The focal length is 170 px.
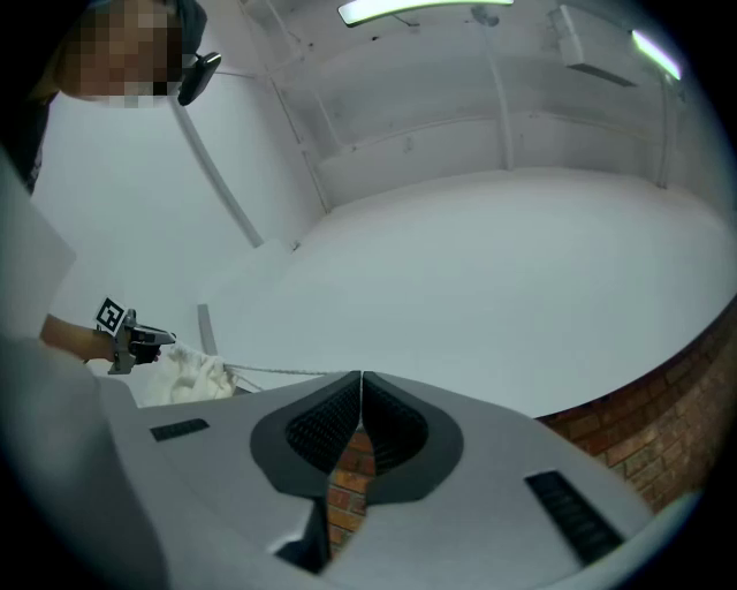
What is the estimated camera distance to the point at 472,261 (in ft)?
1.783

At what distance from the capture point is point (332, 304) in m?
0.632

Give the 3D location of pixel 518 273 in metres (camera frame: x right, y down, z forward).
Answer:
(0.474, -0.049, 0.437)

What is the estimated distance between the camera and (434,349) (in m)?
0.389

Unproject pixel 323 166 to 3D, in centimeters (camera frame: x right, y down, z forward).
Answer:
(-41.8, -118.6, 144.7)

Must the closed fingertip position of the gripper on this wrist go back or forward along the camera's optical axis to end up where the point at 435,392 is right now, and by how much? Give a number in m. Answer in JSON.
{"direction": "back", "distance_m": 0.033}

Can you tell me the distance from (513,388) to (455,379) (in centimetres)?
12.4

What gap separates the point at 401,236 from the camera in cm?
81.3

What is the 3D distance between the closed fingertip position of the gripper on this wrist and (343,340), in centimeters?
41.0

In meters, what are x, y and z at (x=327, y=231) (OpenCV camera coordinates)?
(-0.289, -0.435, 1.243)

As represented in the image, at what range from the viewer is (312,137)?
1.361 metres

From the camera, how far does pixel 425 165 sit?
1.281m

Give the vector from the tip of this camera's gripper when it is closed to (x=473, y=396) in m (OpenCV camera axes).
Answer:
(0.224, 0.165, 0.179)

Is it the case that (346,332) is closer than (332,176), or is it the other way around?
(346,332)

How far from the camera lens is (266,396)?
0.066 meters

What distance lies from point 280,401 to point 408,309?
0.468 m

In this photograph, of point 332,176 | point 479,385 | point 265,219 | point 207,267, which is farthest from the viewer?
point 332,176

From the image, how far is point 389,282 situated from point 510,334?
40.0 cm

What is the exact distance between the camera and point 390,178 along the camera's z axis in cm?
141.9

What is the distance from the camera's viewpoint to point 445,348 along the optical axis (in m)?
0.381

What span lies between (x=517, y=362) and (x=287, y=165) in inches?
69.39

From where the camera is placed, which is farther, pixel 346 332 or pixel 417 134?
pixel 417 134

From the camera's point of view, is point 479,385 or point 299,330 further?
point 299,330

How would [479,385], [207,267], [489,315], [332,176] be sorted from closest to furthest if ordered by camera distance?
1. [479,385]
2. [489,315]
3. [207,267]
4. [332,176]

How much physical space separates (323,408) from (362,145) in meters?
1.778

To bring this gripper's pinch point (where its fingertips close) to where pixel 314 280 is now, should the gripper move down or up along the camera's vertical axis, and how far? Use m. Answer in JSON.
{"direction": "up", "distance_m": 0.095}

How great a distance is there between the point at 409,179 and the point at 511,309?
146.2 cm
